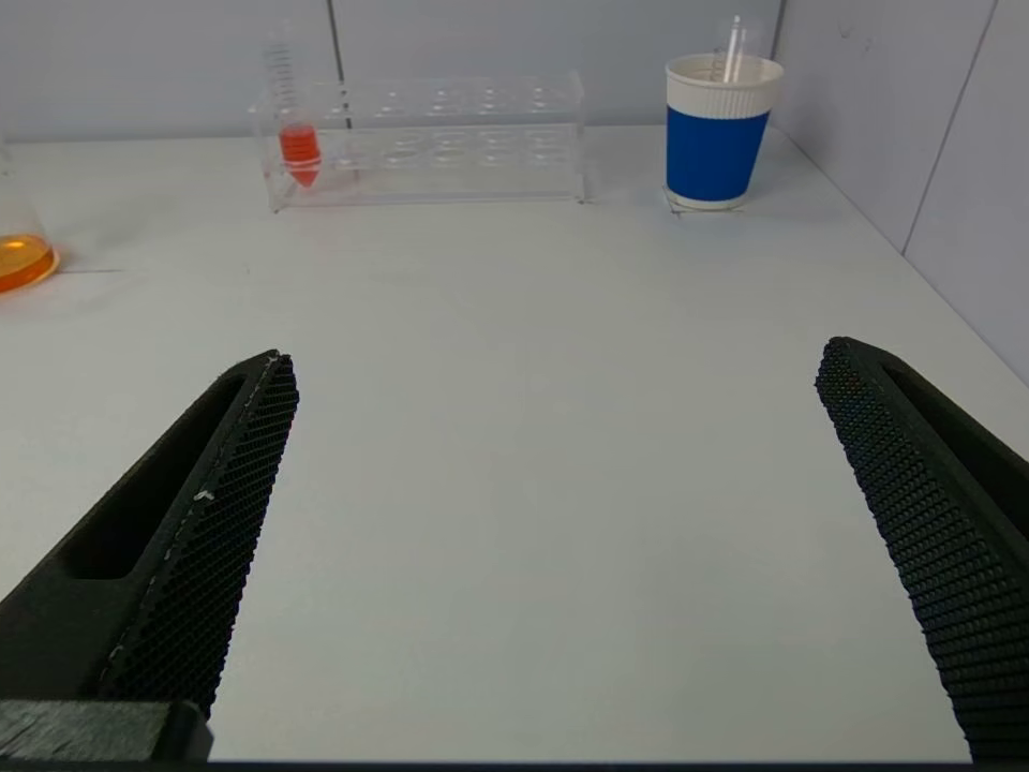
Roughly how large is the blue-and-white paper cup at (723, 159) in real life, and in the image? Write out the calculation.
Physical size ~ 8.6 cm
Edge pixels: (723, 208), (724, 83)
Size in the image = sqrt((724 - 723)**2 + (208 - 83)**2) = 125 px
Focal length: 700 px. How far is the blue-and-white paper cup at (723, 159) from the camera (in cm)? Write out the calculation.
Distance = focal length * physical size / size in the image = 700 * 8.6 / 125 = 48.2 cm
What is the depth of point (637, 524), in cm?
27.6
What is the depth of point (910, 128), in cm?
42.8
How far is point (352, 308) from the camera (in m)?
0.41
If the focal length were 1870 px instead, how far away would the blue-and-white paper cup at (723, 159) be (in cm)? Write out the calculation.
Distance = focal length * physical size / size in the image = 1870 * 8.6 / 125 = 128.7 cm
